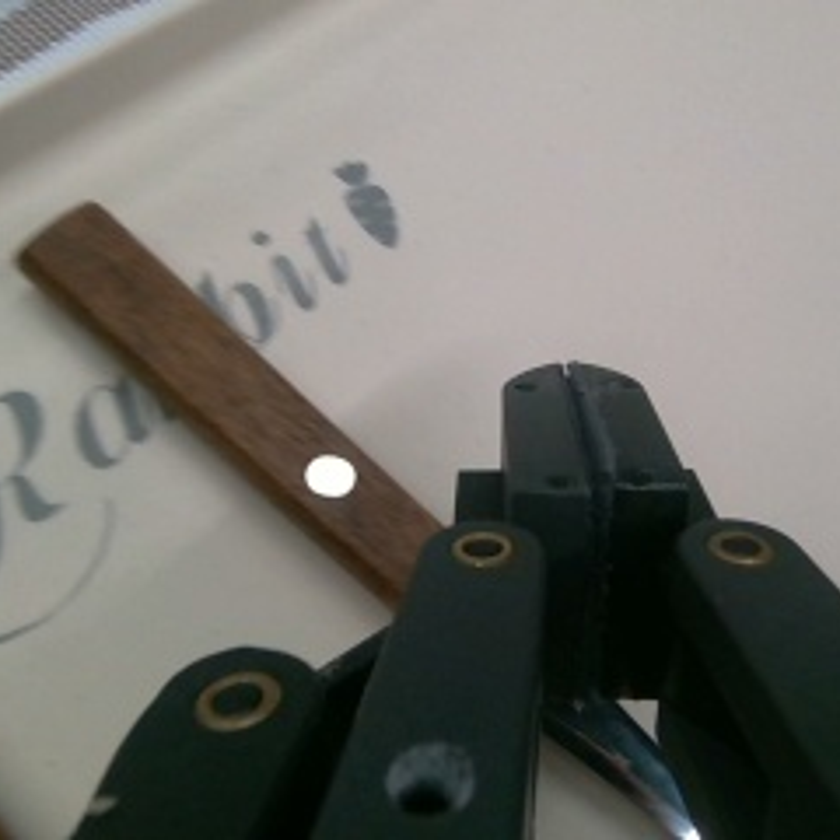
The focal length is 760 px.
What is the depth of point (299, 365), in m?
0.126
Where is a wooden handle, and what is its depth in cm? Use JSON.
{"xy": [218, 397], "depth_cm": 11.5}
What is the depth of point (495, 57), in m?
0.164
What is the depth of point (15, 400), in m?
0.114
